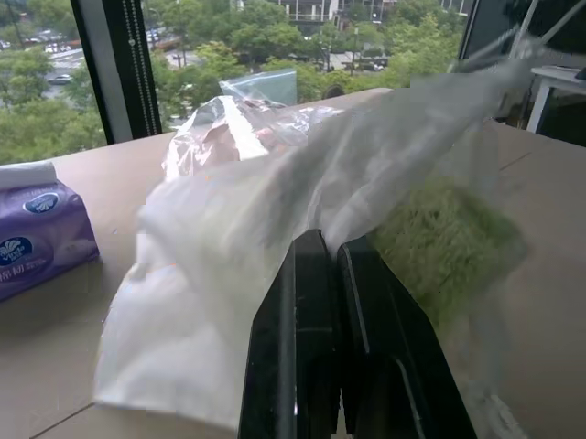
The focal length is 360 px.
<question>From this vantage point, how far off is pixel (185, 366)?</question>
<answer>~194 millimetres.</answer>
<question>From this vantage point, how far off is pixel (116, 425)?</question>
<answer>~186 millimetres.</answer>
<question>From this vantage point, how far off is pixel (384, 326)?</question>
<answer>~62 millimetres.</answer>
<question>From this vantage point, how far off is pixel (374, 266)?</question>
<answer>~74 millimetres.</answer>
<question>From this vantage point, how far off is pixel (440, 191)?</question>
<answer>~104 millimetres.</answer>
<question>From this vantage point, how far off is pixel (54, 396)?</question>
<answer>~198 millimetres.</answer>
